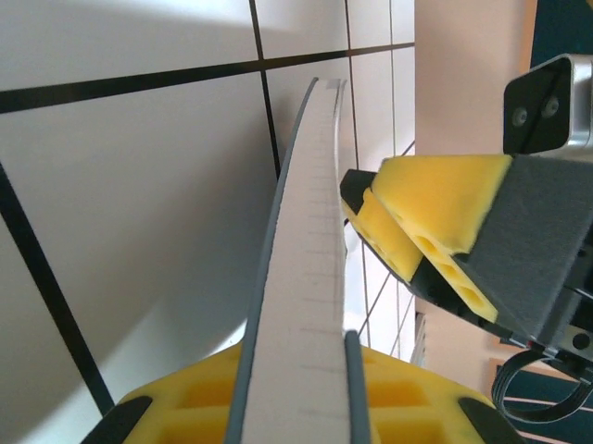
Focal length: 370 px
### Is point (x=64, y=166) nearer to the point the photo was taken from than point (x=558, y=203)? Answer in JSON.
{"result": true}

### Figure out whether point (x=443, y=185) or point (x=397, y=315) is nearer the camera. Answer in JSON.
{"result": "point (x=443, y=185)"}

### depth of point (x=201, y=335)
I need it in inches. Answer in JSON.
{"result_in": 5}

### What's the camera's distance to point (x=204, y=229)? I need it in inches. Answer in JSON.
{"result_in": 5}

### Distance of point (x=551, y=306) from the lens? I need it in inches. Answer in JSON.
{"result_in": 4}

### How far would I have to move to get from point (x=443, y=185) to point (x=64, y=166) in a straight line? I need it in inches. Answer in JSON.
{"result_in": 4}

